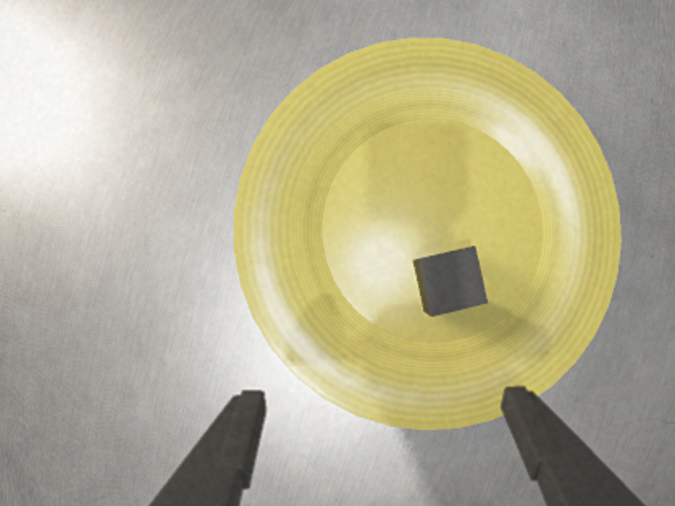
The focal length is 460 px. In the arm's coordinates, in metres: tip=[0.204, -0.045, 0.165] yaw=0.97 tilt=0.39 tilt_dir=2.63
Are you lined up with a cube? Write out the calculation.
Cube: at (449, 282)
Spot straight below the gripper: (376, 339)
Gap right in the image ~ 0.033 m
Gap up in the image ~ 0.030 m
Image right, in the arm's axes = (cos(yaw), sin(yaw)) = (cos(0.97), sin(0.97)) = (0.565, 0.825)
Image up, in the arm's axes = (-sin(yaw), cos(yaw)) = (-0.825, 0.565)
Move = gap right * image right + gap up * image up = 0.033 * (0.565, 0.825) + 0.030 * (-0.825, 0.565) = (-0.006, 0.044) m
Target = tip + move = (0.204, -0.045) + (-0.006, 0.044) = (0.198, -0.001) m
Distance to move = sqrt((-0.006)**2 + 0.044**2) = 0.044 m
Lined up (within 0.02 m)? 0.044 >= 0.02, so no
